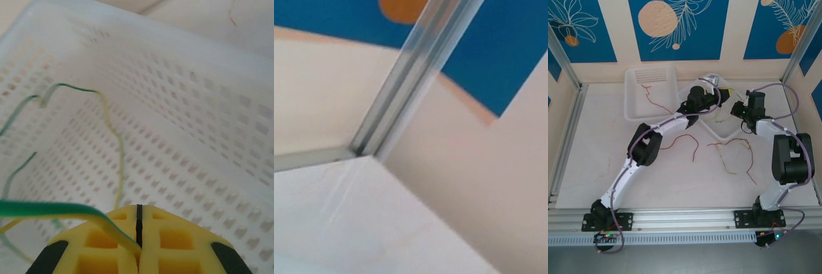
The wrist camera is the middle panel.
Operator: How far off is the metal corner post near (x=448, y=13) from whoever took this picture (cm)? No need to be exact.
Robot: 50 cm
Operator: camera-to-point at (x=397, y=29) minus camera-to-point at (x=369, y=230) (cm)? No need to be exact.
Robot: 7 cm
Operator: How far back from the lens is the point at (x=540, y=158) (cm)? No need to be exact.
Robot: 47 cm
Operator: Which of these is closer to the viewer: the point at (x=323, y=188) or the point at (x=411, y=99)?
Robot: the point at (x=323, y=188)
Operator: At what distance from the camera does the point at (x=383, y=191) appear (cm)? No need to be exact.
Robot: 48 cm
